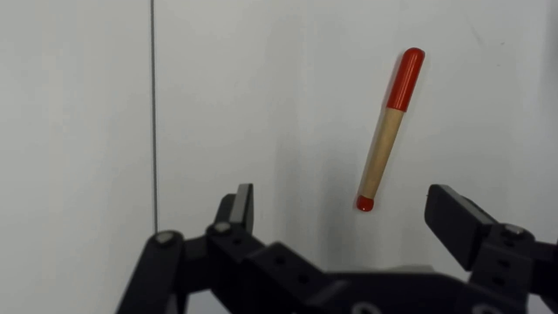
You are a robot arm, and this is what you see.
How far into the scene is the spot located at (386, 134), counting from the camera?
=> 253 mm
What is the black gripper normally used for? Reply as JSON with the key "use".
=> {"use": "grasping and holding objects"}
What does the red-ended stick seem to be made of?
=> It seems to be made of wood, with red-coloured ends.
How far is the point at (198, 69) located from the spot located at (386, 134)?
=> 164 mm
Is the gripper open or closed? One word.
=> Open
